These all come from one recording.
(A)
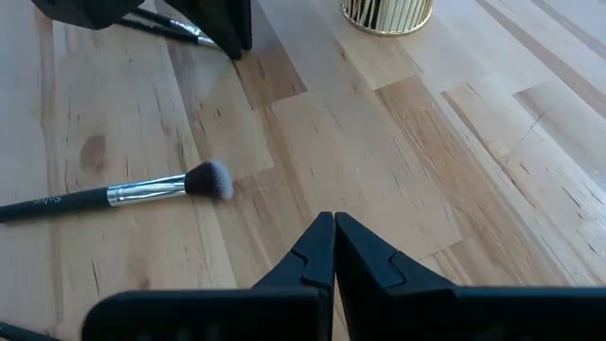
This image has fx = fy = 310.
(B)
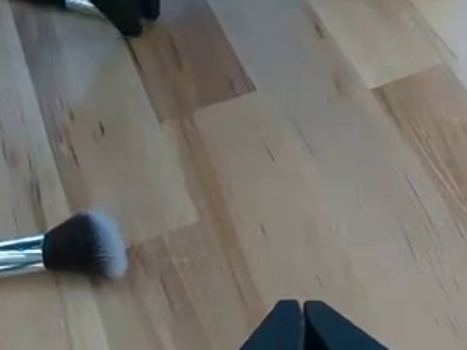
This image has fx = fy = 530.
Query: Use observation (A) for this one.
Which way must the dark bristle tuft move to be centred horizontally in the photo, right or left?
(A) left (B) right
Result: (B) right
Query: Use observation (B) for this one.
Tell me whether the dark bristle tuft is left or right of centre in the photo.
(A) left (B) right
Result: (A) left
